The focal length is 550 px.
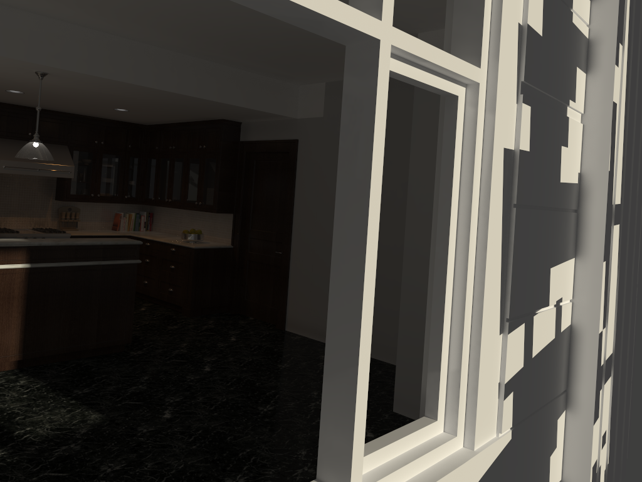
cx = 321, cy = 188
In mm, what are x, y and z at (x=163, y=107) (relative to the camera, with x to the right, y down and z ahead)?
(-1899, -975, 6667)

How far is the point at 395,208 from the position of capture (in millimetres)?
5721

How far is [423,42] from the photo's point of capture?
6.82 ft

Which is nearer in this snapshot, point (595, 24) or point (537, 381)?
point (537, 381)

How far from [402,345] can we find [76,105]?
5.10 metres

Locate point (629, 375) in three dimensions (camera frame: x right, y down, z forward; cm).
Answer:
(220, 133, 394)

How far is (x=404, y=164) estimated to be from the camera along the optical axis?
568cm

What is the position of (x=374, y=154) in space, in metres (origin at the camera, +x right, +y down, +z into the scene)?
(0.18, -0.12, 1.88)

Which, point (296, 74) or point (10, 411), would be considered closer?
point (10, 411)

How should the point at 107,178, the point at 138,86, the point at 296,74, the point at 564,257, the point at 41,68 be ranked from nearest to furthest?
the point at 564,257 < the point at 41,68 < the point at 138,86 < the point at 296,74 < the point at 107,178

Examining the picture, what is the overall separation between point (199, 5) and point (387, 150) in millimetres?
2546

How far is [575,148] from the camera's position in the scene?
10.6ft

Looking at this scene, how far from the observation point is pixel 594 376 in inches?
126

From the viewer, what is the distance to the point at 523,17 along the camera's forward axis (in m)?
2.61

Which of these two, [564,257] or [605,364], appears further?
[605,364]

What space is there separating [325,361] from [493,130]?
124 centimetres

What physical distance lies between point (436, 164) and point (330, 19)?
1.12 m

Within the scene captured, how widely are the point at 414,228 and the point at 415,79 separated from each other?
2.32 meters

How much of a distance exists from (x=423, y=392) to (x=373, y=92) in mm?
1494

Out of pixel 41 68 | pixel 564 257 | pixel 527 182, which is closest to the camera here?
pixel 527 182

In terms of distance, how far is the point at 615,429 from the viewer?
3.70 metres

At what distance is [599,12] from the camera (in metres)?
3.31

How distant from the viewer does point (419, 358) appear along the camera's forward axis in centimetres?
423
